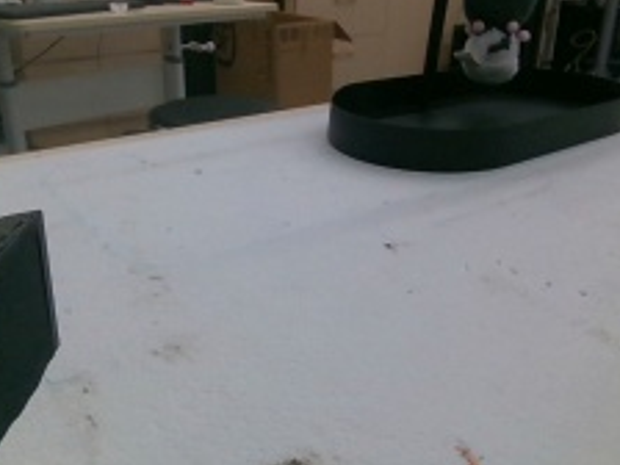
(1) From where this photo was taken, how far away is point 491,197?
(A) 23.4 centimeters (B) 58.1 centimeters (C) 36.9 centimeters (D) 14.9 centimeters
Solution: C
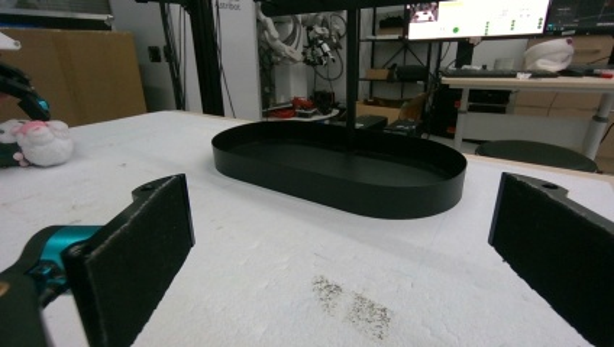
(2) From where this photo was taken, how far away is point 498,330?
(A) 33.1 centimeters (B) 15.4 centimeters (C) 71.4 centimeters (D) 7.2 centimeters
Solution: B
